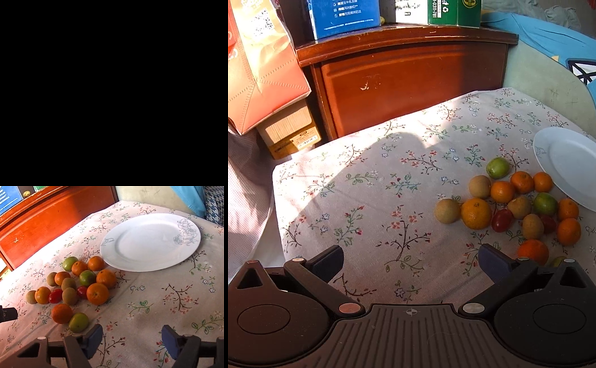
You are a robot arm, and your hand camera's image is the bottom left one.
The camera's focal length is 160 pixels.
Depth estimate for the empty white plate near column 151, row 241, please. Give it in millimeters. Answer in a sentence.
Measured from the camera, the empty white plate near column 151, row 241 is 310 mm away.
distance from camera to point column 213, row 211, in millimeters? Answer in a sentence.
Seen from the camera, point column 213, row 211 lies at a depth of 360 mm.
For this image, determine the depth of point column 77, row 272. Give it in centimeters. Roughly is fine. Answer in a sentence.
The range from the camera to point column 77, row 272 is 29 cm.
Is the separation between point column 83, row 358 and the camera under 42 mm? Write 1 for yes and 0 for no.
0
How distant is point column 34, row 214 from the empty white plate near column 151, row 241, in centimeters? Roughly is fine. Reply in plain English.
Straight-line distance, the empty white plate near column 151, row 241 to point column 34, row 214: 36 cm.
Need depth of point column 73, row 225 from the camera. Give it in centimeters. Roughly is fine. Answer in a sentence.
Seen from the camera, point column 73, row 225 lies at a depth of 51 cm.
